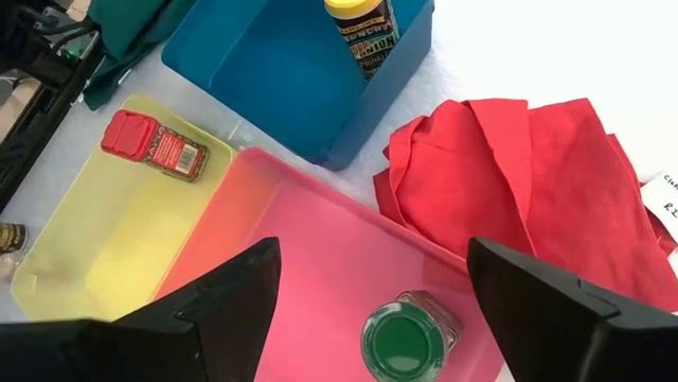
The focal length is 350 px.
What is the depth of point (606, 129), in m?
0.271
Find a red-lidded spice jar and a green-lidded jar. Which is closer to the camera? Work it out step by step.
Red-lidded spice jar: pixel (140, 141), depth ≈ 33.4 cm
Green-lidded jar: pixel (413, 329), depth ≈ 17.8 cm
Comparison: 17.8 < 33.4
Answer: green-lidded jar
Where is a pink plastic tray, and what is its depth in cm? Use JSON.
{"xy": [356, 260], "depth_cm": 31.3}
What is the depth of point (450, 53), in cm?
33.7
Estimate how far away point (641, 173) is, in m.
0.255
